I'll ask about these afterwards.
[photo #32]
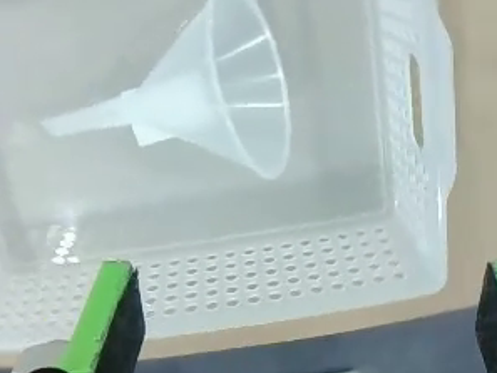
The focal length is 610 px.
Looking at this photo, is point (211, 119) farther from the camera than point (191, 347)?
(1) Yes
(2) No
(2) No
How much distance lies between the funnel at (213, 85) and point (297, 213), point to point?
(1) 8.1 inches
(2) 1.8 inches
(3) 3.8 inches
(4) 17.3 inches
(3) 3.8 inches
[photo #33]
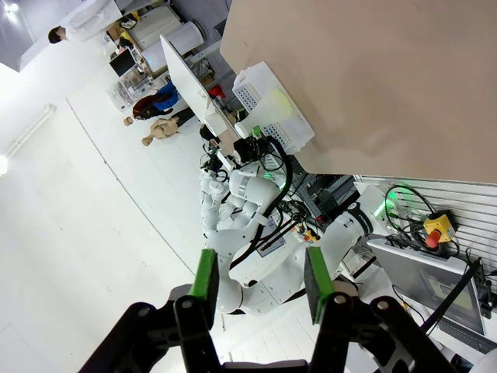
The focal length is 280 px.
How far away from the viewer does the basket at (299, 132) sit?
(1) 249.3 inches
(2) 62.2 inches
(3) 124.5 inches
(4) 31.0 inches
(4) 31.0 inches
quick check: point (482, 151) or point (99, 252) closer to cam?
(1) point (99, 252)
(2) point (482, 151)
(2) point (482, 151)
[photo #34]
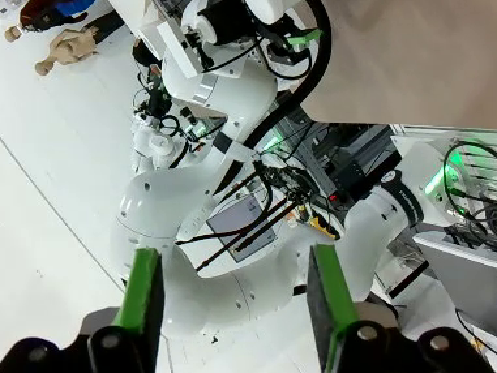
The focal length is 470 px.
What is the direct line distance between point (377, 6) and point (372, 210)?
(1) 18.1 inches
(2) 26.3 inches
(1) 18.1 inches
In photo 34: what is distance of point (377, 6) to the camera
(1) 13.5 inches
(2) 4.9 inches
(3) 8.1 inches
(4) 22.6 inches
(4) 22.6 inches
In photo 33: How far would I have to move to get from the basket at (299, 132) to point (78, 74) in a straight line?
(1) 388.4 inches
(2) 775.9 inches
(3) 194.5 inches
(3) 194.5 inches
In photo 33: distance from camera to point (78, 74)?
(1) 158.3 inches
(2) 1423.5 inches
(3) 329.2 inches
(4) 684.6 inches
(1) 158.3 inches
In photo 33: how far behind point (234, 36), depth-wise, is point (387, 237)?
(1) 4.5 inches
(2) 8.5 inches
(2) 8.5 inches
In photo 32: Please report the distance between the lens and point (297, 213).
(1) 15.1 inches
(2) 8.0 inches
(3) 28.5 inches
(1) 15.1 inches
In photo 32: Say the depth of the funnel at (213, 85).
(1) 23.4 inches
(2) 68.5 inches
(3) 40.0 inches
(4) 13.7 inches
(4) 13.7 inches
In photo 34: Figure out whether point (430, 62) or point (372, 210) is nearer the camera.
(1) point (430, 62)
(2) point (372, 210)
(1) point (430, 62)
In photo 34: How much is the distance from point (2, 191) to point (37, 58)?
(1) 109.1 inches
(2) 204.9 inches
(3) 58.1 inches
(3) 58.1 inches
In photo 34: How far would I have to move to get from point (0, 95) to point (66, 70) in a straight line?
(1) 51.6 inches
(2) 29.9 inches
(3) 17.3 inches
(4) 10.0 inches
(2) 29.9 inches
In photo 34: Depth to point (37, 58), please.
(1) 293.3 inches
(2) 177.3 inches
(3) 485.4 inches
(2) 177.3 inches
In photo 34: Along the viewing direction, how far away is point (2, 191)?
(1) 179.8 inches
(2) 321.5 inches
(1) 179.8 inches
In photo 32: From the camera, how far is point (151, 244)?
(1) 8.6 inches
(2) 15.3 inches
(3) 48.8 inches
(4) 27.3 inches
(2) 15.3 inches
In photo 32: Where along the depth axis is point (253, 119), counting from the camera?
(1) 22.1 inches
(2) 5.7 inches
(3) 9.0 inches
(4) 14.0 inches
(4) 14.0 inches
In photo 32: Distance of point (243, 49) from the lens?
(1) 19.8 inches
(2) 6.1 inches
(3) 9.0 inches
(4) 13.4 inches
(4) 13.4 inches
